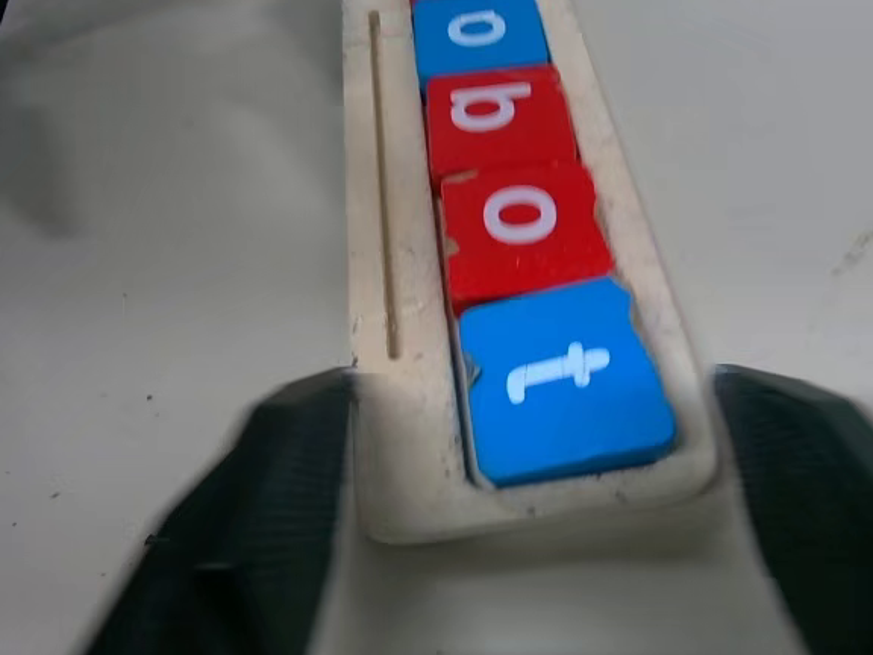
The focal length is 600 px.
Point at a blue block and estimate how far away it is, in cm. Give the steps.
Location: (587, 408)
Opposite edges: (546, 292), (582, 473)
Size in pixels = √((582 − 546)² + (473 − 292)²) = 185 px
Actual size ≈ 3.2 cm
Distance = focal length × actual size ÷ size in pixels = 600 × 3.2 ÷ 185 = 10.4 cm
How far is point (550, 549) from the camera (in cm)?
9.8
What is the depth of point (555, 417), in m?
0.095
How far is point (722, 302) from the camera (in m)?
0.117
